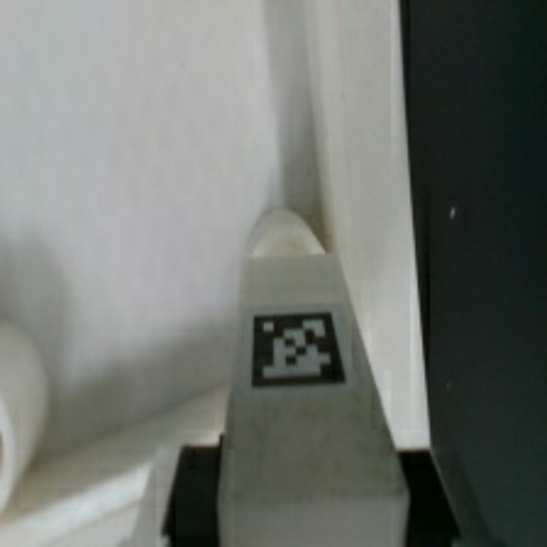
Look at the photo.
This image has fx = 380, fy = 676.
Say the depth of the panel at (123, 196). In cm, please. 15.2 cm.
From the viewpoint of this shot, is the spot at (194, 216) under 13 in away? Yes.
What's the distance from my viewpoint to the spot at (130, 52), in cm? 14.7 cm.
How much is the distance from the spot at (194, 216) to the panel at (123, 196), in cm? 2.8 cm.
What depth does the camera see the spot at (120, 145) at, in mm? 150 mm.
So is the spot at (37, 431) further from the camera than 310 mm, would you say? No.
